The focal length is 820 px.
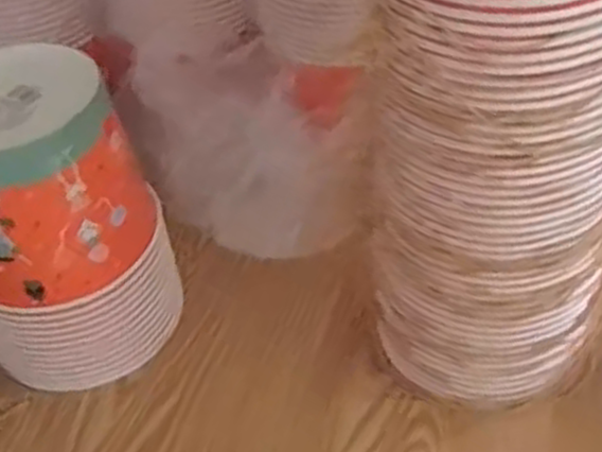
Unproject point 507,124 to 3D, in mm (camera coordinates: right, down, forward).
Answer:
(110, -54, 439)

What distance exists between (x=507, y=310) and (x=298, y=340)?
19.7cm

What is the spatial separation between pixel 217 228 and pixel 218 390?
14.4 centimetres

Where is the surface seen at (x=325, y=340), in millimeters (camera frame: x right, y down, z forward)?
(20, 93, 671)

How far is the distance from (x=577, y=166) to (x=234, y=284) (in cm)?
34.4

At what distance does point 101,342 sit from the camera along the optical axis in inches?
26.38

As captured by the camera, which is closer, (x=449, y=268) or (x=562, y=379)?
(x=449, y=268)

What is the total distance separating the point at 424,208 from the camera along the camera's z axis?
50.3 centimetres

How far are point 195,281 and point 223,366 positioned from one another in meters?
0.098

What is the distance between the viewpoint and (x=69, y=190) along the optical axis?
54.4 cm

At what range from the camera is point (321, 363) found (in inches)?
25.84

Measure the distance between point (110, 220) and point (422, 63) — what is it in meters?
0.261

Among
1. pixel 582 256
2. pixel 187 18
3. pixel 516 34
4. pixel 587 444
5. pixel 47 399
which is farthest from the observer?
pixel 187 18

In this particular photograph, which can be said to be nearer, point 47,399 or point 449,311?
point 449,311

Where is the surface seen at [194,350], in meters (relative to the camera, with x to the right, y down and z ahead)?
(-0.087, 0.102, 0.672)

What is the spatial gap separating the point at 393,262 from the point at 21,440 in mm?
316

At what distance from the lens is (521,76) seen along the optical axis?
42.0 centimetres

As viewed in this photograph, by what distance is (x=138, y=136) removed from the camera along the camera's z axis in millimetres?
764

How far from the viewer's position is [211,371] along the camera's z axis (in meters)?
0.657

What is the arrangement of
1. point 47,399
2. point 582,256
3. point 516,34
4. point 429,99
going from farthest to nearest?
1. point 47,399
2. point 582,256
3. point 429,99
4. point 516,34

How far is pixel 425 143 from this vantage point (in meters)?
0.468

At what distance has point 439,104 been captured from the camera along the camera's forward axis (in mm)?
449

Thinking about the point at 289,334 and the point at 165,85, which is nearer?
the point at 289,334
